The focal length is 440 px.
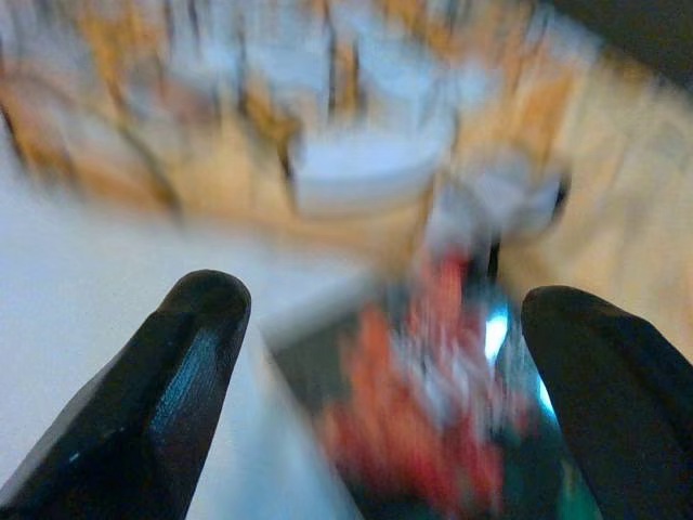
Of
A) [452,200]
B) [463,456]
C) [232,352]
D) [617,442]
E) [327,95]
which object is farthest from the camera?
[327,95]

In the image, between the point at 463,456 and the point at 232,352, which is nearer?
the point at 232,352

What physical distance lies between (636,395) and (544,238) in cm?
19.2

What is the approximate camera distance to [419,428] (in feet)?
0.68

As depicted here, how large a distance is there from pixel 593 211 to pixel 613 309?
194 millimetres

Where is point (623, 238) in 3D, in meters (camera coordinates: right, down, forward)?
(0.160, -0.013, 0.258)

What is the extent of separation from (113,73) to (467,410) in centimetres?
34.5

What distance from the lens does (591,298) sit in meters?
0.09

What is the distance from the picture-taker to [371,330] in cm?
24.0

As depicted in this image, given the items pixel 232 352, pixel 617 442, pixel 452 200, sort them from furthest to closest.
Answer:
pixel 452 200
pixel 232 352
pixel 617 442

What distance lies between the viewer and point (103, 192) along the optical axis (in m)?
0.25

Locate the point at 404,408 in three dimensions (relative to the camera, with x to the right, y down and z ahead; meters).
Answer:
(0.026, 0.071, 0.213)

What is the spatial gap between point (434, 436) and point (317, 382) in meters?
0.06

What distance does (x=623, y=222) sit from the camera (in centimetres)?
26.0

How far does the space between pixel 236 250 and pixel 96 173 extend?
0.09m

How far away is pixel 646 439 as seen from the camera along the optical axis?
0.209 ft

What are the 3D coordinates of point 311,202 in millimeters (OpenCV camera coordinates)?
(-23, -36, 272)

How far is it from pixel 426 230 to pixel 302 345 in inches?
3.99

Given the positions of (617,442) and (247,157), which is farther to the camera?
(247,157)

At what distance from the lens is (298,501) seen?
0.617 ft

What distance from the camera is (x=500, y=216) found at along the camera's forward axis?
0.24 meters

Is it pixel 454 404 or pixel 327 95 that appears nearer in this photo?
pixel 454 404

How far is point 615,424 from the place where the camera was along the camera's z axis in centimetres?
7.0
